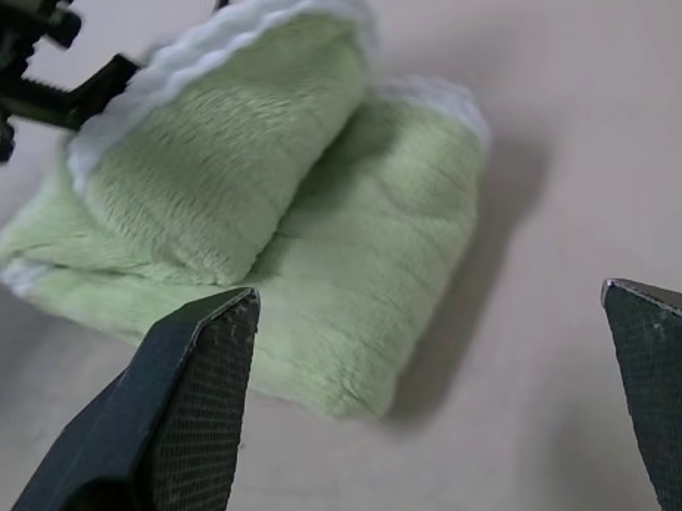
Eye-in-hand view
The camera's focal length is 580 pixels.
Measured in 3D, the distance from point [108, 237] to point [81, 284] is 2.8 cm.
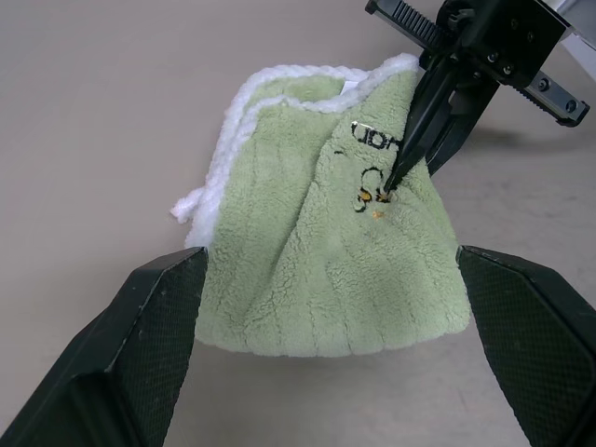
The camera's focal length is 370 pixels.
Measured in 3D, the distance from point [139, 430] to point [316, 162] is 12.8 cm.
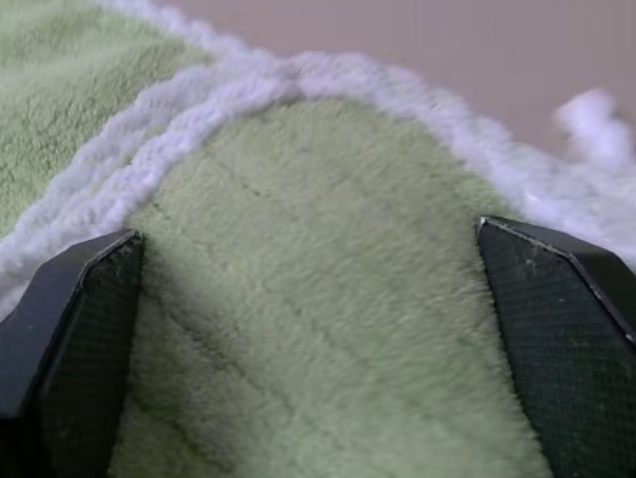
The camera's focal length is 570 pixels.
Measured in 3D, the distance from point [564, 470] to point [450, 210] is 4.5 cm.
